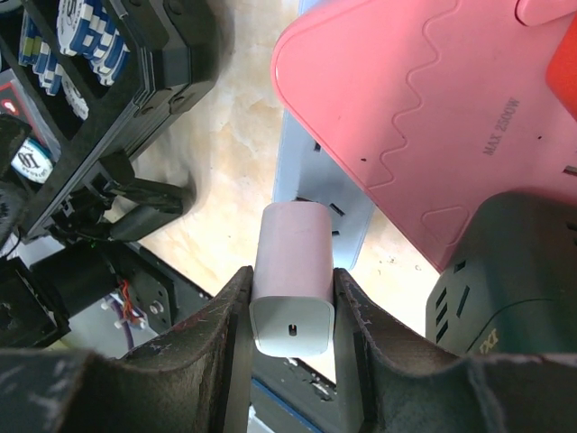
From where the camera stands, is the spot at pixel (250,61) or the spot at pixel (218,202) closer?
The spot at pixel (250,61)
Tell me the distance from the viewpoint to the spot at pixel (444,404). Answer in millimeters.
39 mm
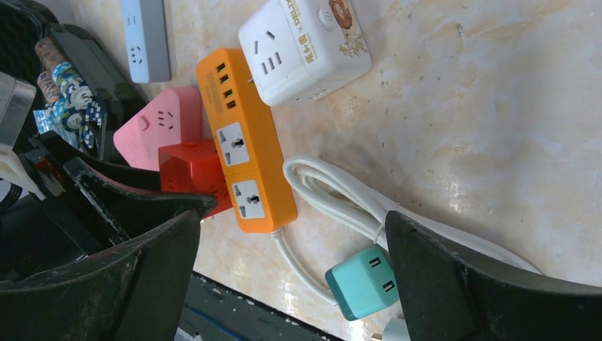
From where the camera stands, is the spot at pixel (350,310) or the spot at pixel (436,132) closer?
The spot at pixel (436,132)
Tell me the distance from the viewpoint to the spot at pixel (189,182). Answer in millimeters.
269 mm
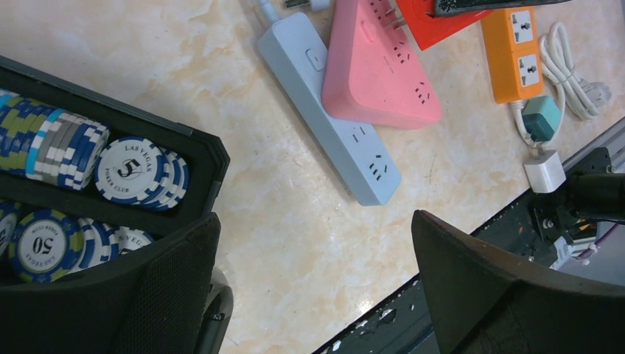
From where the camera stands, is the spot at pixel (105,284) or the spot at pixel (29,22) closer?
The spot at pixel (105,284)
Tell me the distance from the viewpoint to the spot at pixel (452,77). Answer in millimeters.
360 mm
